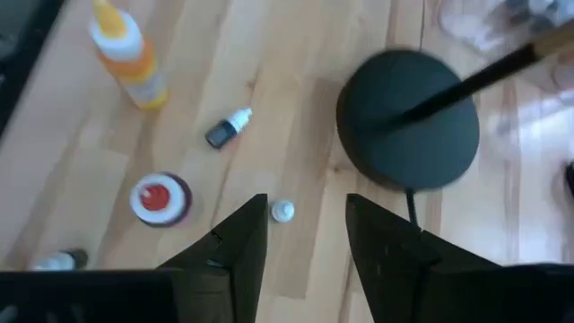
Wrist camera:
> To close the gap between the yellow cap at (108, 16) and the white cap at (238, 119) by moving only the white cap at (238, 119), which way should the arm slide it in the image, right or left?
left
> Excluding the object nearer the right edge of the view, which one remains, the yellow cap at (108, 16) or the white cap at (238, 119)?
the yellow cap
